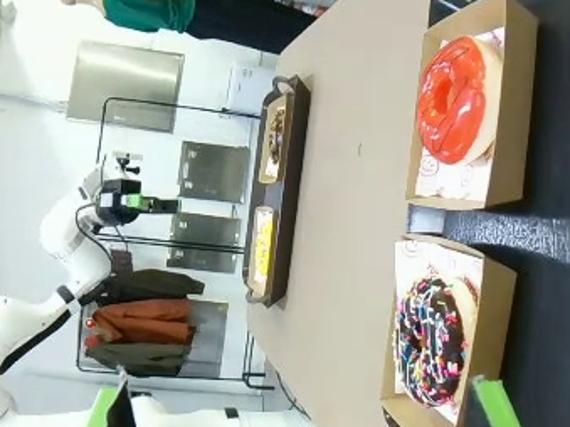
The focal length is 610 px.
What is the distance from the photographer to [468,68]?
402 mm

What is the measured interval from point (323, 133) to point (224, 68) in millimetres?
3866

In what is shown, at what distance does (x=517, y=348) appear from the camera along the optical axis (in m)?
0.368

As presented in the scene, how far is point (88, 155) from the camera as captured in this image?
173.42 inches

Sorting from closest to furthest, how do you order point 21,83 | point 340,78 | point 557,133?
1. point 557,133
2. point 340,78
3. point 21,83

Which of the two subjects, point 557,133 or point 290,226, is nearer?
point 557,133

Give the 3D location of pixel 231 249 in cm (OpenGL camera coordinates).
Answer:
(-41.3, -27.7, -466.1)

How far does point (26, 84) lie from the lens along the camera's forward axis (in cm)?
429.8

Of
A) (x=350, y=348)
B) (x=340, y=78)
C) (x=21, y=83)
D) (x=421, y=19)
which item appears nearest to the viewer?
(x=421, y=19)

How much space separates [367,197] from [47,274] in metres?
4.177

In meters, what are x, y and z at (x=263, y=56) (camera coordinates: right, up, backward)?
(-0.169, 1.219, -4.619)

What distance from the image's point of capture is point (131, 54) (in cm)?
443.8

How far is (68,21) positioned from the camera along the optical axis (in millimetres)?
4355

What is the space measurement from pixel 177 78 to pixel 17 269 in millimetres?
1904

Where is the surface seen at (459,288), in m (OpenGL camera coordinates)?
(0.116, -0.050, -0.392)

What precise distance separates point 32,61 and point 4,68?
236mm

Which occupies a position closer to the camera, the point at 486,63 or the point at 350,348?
the point at 486,63

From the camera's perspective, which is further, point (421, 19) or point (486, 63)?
point (421, 19)

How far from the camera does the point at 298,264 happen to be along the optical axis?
3.039ft

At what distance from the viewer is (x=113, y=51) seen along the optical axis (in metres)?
4.413

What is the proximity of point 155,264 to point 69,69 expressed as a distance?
163.6 centimetres

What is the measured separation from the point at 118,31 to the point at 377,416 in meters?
4.395

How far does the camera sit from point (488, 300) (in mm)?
367
